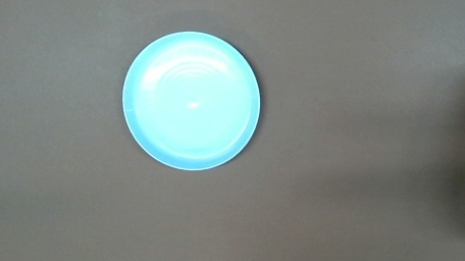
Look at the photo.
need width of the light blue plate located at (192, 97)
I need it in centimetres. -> About 18.5 cm
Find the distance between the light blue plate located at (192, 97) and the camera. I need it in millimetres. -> About 542 mm
